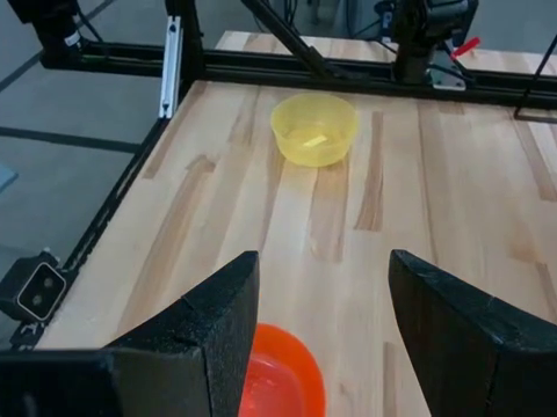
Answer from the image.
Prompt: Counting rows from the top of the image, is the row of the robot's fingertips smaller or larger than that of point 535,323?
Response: Smaller.

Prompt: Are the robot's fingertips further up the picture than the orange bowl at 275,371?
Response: Yes.

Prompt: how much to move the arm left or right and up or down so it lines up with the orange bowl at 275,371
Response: Left 29 millimetres, down 194 millimetres.

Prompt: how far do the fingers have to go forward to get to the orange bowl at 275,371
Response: 163 millimetres.

